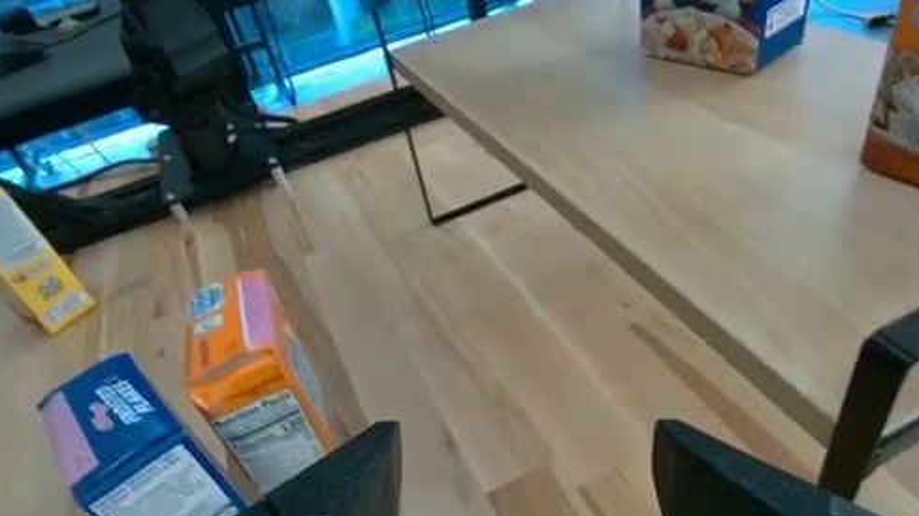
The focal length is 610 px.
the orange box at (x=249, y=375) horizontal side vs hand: Left.
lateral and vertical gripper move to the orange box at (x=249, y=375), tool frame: Left by 11 centimetres, then down by 5 centimetres.
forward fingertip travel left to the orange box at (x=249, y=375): 14 centimetres.
